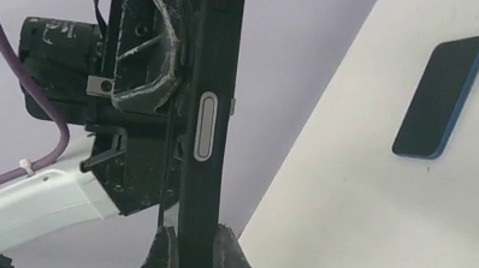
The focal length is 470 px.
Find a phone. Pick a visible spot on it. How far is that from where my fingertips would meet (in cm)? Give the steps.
Where the fingertips would meet: at (199, 237), depth ≈ 14.9 cm
Phone: at (455, 61), depth ≈ 52.3 cm
Forward = object depth - fingertip depth = 52.3 - 14.9 = 37.4 cm
Right of the fingertips ≈ 28.4 cm
Down from the fingertips ≈ -15.2 cm
Distance = √(forward² + right² + down²) = √(37.4² + 28.4² + (-15.2)²) = 49.4 cm
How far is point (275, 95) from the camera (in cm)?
83.4
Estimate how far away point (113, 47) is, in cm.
27.0
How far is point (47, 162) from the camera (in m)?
0.391
